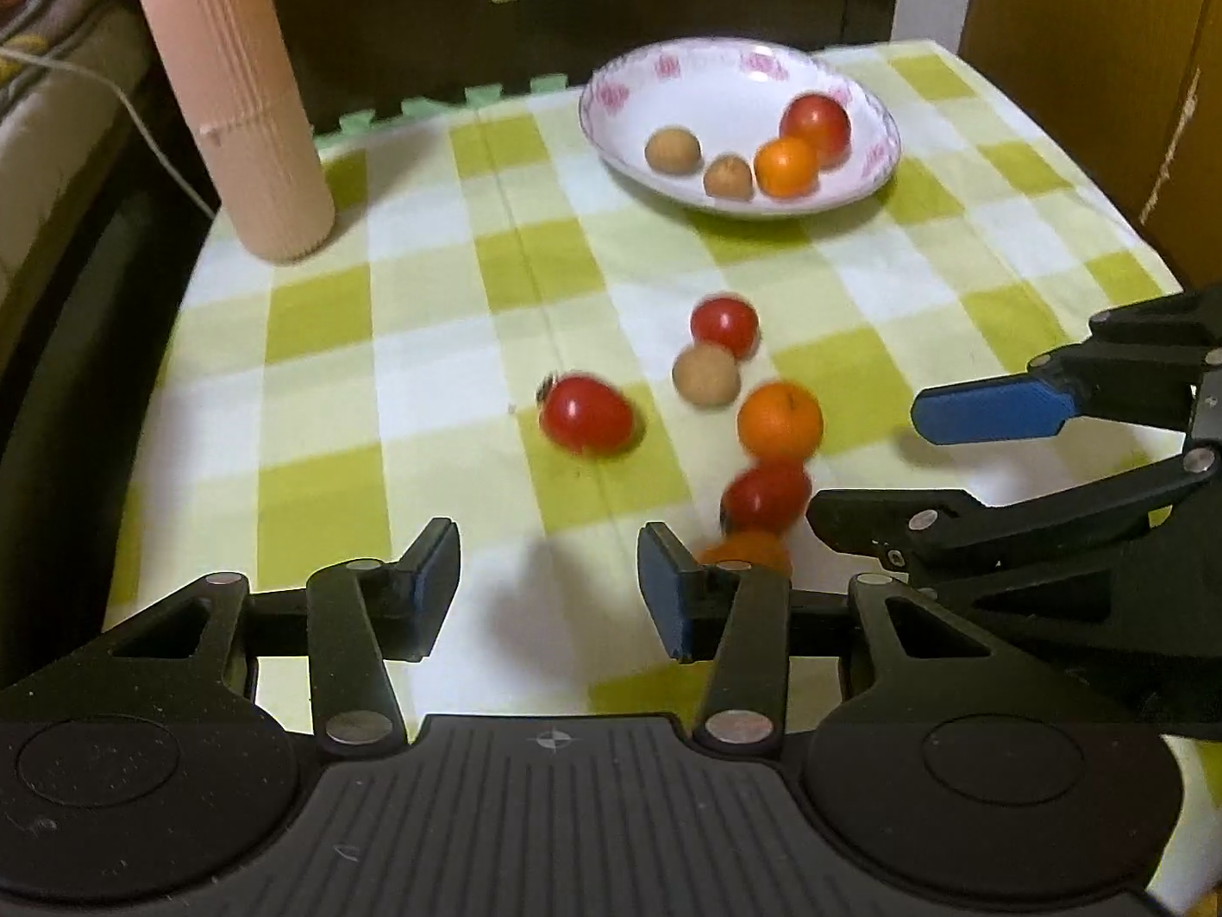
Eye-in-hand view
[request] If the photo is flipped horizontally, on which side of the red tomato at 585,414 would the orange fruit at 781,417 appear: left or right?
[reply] Left.
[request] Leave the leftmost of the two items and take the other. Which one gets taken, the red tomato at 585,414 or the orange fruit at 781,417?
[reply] The orange fruit.
